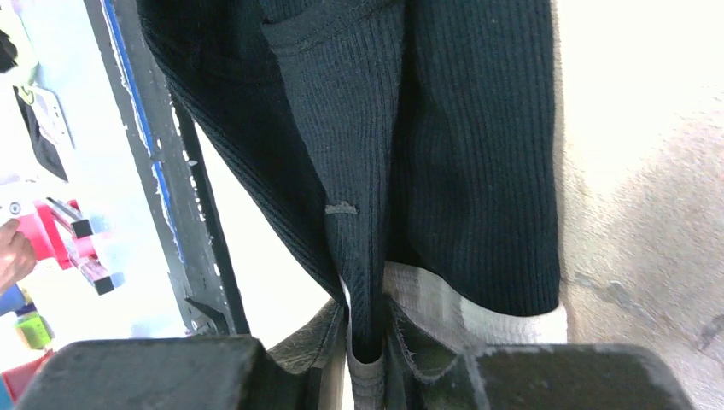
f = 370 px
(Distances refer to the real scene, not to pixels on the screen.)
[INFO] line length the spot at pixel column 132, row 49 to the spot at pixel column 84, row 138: 27cm
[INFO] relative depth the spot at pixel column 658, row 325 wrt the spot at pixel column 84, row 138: -37cm
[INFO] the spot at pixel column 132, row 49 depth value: 26cm
